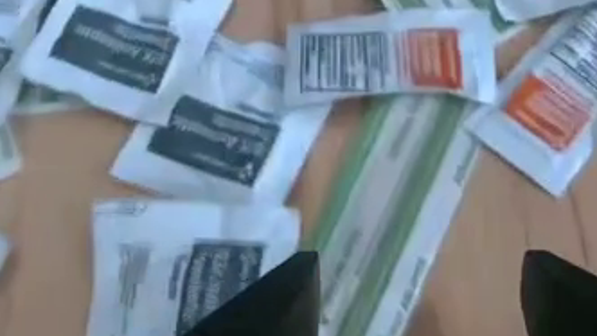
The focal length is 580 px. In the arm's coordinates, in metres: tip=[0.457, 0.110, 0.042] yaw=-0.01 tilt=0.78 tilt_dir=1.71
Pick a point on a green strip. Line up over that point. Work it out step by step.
Green strip: pixel (401, 220)
Going straight down, the gripper lands at: (438, 310)
Gap right in the picture ≈ -0.009 m
Gap up in the picture ≈ 0.024 m
Picture right, in the arm's axes = (cos(yaw), sin(yaw)) = (cos(-0.01), sin(-0.01)) = (1.000, -0.010)
Picture up, in the arm's axes = (-sin(yaw), cos(yaw)) = (0.010, 1.000)
Move = gap right · picture right + gap up · picture up = -0.009 · (1.000, -0.010) + 0.024 · (0.010, 1.000) = (-0.009, 0.024) m
Goal = tip + move = (0.457, 0.110) + (-0.009, 0.024) = (0.448, 0.134) m
Distance to move = √((-0.009)² + 0.024²) = 0.026 m
Already lined up (within 0.02 m)? 0.026 ≥ 0.02, so no
